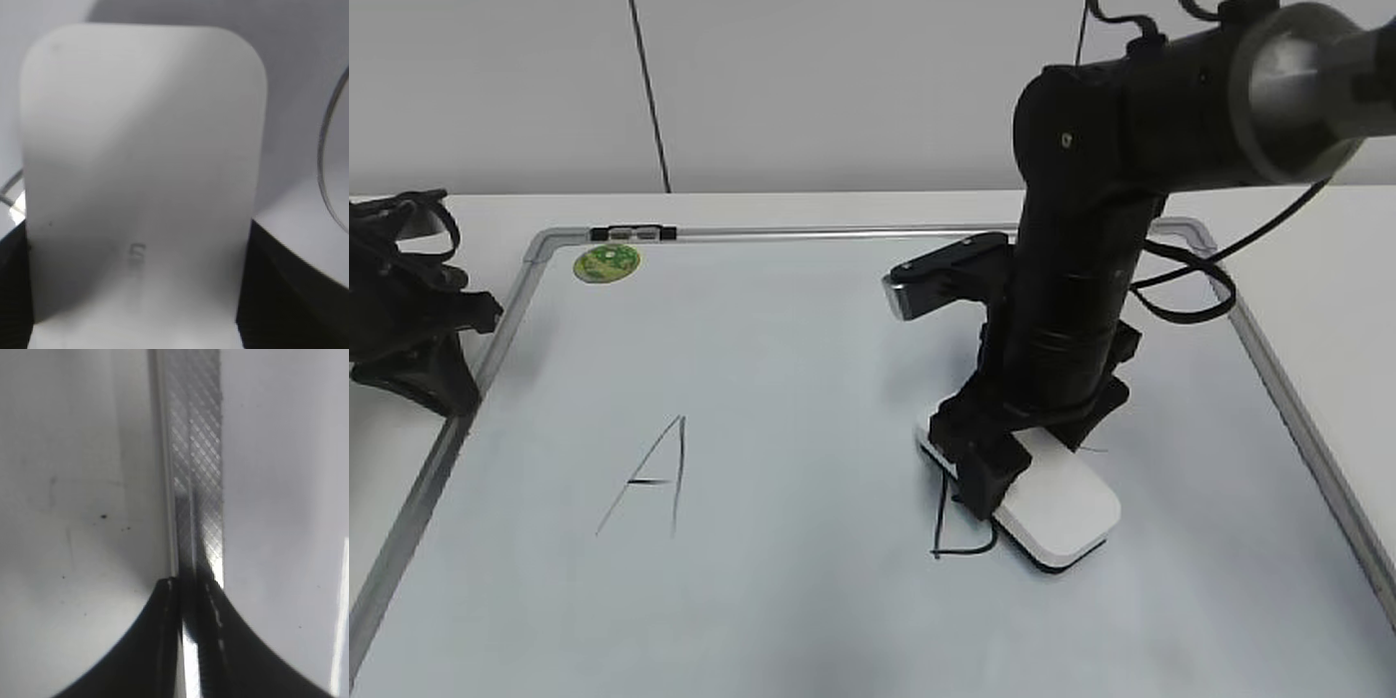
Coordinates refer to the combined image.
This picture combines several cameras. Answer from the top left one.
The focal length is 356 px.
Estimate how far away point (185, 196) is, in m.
0.09
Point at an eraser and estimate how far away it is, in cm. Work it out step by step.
Location: (139, 182)
Edge pixels: (25, 186), (255, 186)
Apparent span = 255 - 25 = 230 px
Physical span ≈ 6.1 cm
Distance from the camera = focal length · physical span / apparent span = 356 · 6.1 / 230 = 9.4 cm
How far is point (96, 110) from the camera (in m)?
0.09
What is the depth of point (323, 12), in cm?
12.7
